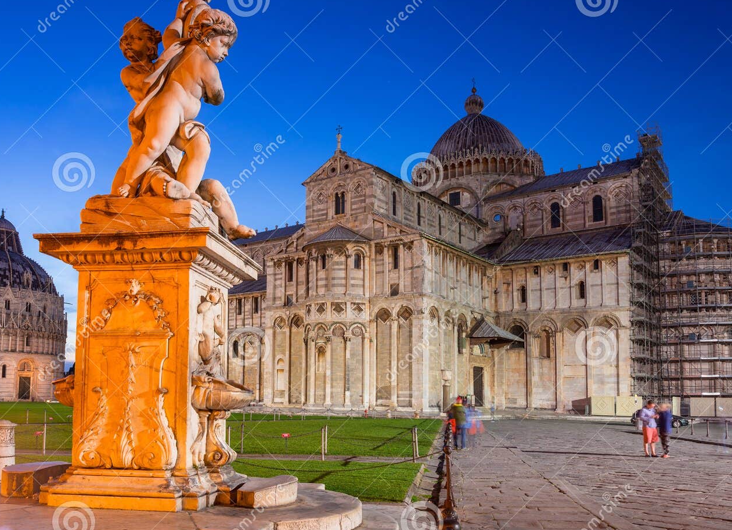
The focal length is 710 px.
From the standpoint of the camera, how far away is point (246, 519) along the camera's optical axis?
179 inches

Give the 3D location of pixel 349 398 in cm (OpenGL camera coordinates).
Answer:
(-96, -780, -4135)

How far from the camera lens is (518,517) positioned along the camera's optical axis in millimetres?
8357

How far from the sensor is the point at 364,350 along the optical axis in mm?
41795

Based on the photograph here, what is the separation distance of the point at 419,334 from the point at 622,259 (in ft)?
45.5

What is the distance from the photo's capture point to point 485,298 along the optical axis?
48.3m

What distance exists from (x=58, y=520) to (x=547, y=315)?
4408 centimetres

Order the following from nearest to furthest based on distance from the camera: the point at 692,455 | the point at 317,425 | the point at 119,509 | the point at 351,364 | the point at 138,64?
the point at 119,509 < the point at 138,64 < the point at 692,455 < the point at 317,425 < the point at 351,364

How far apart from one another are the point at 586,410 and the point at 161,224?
41099 millimetres

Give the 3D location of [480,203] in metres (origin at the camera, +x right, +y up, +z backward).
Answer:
(9.00, 4.83, -56.41)

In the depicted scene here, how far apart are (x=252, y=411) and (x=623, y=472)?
30462mm

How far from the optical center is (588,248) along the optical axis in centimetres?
4611

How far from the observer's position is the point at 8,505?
16.1 ft

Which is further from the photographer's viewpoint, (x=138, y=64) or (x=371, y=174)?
(x=371, y=174)

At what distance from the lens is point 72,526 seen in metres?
4.21

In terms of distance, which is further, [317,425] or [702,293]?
[702,293]

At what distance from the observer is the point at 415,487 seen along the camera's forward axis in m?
10.6

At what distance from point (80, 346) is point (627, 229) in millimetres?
46636

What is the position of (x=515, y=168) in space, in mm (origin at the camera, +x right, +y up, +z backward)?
(11932, 7694, -57441)

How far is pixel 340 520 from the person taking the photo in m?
4.94

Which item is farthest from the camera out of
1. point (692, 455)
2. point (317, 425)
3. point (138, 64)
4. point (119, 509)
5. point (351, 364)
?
point (351, 364)

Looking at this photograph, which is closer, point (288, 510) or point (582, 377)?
point (288, 510)

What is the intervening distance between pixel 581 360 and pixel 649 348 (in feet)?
18.5
